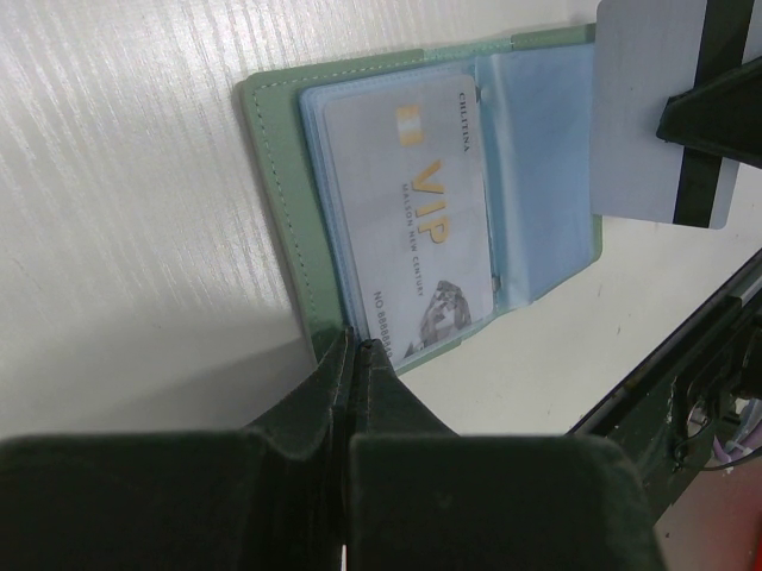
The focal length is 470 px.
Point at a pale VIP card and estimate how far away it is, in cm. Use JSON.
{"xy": [406, 142], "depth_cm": 13.9}
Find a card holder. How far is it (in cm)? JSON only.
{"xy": [536, 95], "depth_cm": 17.0}
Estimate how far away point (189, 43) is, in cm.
11.0
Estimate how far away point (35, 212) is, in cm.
10.0
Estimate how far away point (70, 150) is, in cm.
10.1
